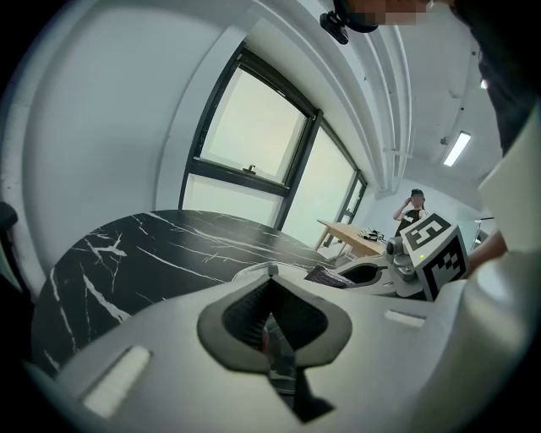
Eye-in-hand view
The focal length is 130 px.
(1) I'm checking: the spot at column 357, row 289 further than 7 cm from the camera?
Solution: yes
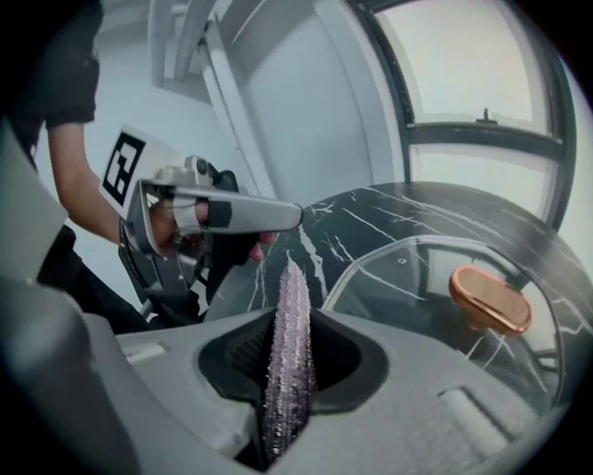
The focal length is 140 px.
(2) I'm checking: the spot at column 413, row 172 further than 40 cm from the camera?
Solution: yes
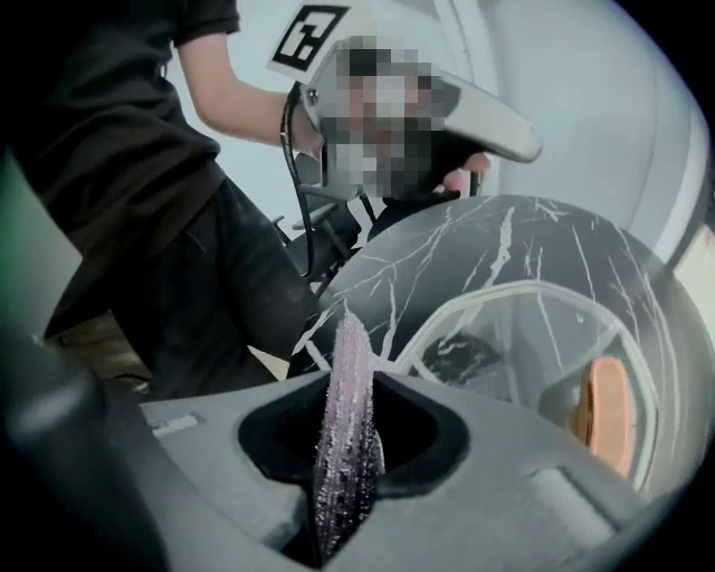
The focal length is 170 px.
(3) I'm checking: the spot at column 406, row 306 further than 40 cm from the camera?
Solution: no
